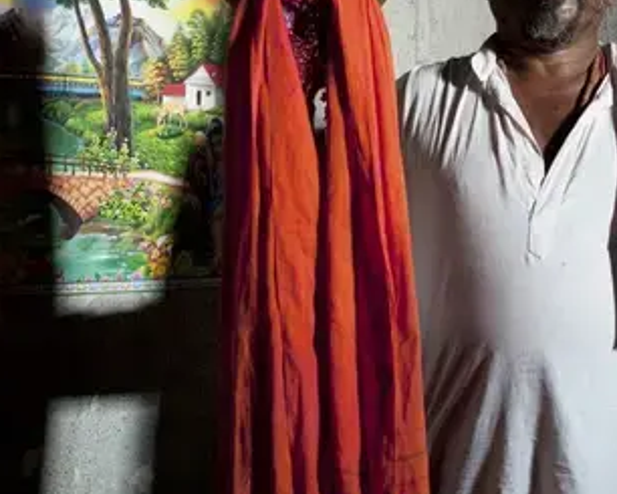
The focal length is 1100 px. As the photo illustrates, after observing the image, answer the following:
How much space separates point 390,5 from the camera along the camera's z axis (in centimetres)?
234

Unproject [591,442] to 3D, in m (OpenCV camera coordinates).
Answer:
(0.39, 0.27, 1.50)

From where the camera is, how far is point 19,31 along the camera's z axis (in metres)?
1.90

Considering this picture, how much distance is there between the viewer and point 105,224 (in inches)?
78.7

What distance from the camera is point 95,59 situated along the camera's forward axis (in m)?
1.97

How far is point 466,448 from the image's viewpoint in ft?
5.10

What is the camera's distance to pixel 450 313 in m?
1.59

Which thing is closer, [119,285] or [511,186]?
[511,186]

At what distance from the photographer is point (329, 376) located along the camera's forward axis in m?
1.44

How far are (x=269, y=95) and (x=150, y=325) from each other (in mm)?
767

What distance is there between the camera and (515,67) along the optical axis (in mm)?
1664

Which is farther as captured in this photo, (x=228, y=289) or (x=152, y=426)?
(x=152, y=426)

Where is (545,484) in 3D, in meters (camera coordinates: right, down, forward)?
(0.33, 0.33, 1.51)

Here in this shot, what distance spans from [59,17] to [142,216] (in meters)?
0.37

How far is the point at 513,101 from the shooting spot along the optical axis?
1602 millimetres

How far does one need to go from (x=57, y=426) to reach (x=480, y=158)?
0.92m

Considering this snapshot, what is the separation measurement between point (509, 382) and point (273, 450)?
0.35 metres

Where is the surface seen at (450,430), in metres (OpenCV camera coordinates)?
(0.21, 0.27, 1.58)

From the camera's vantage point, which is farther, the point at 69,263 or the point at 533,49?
the point at 69,263

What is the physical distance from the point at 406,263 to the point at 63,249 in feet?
2.43

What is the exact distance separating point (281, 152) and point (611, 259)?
0.51 metres
